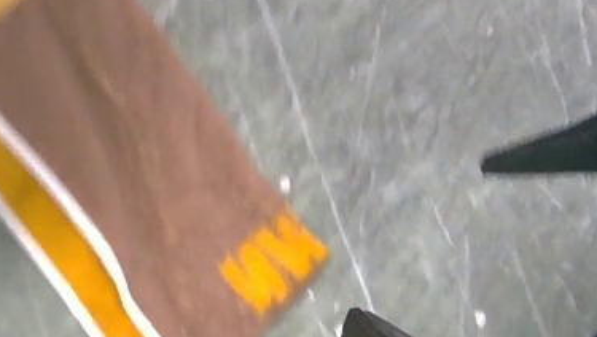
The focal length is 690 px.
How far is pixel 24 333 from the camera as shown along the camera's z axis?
0.33 meters

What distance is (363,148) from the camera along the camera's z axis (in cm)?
46.3

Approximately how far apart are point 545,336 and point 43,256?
0.34 metres

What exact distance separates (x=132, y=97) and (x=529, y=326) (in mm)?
307

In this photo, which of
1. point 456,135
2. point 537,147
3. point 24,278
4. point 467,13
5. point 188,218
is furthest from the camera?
point 467,13

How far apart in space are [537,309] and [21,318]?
34.5cm

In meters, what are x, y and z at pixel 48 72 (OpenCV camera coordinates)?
(-0.130, -0.051, 0.350)

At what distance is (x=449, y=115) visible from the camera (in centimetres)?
50.8

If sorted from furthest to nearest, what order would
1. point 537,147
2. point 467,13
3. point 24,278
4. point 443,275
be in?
point 467,13
point 443,275
point 24,278
point 537,147

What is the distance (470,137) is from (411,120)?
0.161ft

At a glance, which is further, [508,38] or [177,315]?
[508,38]

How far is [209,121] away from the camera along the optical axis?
1.249ft

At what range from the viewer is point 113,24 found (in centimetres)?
36.9

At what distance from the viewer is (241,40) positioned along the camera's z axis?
0.44 m

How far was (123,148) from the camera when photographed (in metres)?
0.35

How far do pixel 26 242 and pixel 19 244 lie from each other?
11 millimetres

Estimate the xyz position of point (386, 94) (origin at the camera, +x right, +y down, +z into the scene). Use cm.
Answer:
(5.6, -4.8, 48.6)

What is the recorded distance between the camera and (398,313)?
43.8 cm

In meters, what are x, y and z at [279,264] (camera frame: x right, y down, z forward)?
(-0.011, 0.053, 0.375)

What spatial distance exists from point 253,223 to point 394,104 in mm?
158

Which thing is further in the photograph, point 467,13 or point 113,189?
point 467,13

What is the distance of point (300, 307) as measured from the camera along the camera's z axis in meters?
0.41

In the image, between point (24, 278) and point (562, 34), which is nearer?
point (24, 278)
